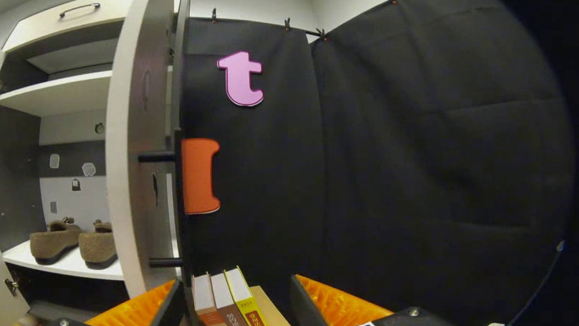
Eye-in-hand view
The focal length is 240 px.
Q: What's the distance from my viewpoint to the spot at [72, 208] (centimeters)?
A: The spot at [72, 208] lies at roughly 47.3 centimeters from the camera.
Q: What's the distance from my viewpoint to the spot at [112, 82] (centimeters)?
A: The spot at [112, 82] lies at roughly 11.1 centimeters from the camera.
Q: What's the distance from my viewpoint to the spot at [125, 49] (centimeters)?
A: The spot at [125, 49] lies at roughly 11.4 centimeters from the camera.
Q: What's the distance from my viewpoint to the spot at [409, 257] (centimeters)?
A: The spot at [409, 257] lies at roughly 70.6 centimeters from the camera.
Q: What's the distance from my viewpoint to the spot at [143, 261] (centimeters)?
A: The spot at [143, 261] lies at roughly 12.7 centimeters from the camera.
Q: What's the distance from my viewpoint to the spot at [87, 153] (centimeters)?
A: The spot at [87, 153] lies at roughly 51.0 centimeters from the camera.
